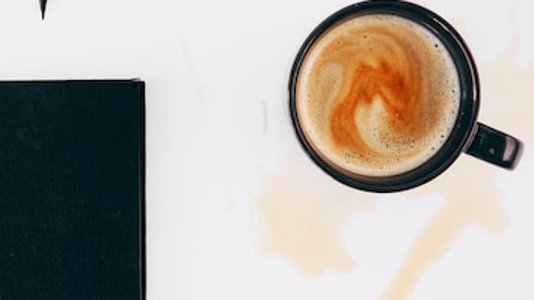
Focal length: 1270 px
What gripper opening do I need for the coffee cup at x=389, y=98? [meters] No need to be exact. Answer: 0.09 m.
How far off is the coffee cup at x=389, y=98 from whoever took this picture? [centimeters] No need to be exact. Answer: 63 cm.
